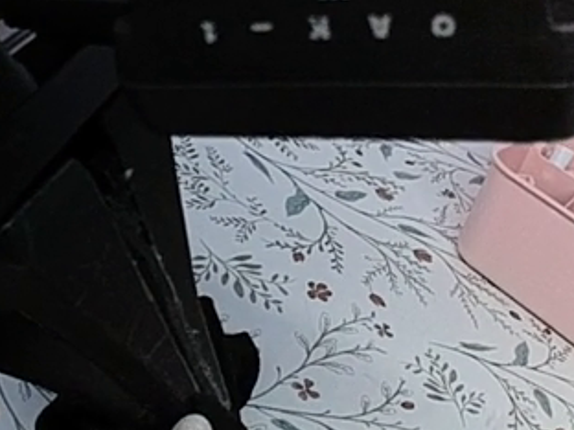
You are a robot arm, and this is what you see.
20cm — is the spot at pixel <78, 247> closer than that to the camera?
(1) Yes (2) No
1

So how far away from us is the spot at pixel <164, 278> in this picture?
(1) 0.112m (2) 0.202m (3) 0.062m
1

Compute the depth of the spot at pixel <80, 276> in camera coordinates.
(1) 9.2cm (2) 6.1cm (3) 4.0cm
1

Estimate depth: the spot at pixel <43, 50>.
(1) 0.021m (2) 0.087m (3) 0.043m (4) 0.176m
2

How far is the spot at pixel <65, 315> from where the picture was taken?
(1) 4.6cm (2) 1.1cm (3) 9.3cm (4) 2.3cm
3

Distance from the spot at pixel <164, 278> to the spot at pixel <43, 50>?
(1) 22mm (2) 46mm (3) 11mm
2

